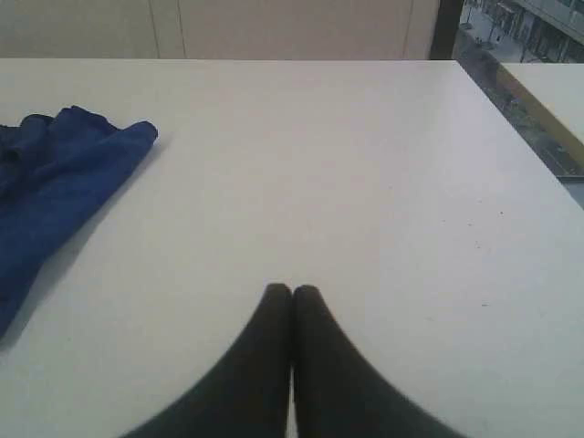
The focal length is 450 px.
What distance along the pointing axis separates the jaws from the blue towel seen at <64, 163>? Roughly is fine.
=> 30 cm.
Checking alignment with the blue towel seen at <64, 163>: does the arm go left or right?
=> Left.
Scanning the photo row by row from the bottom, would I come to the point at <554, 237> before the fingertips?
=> No.
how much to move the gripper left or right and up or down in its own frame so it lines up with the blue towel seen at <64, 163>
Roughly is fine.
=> Left: 20 cm / down: 4 cm.
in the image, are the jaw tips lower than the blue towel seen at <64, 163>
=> Yes.
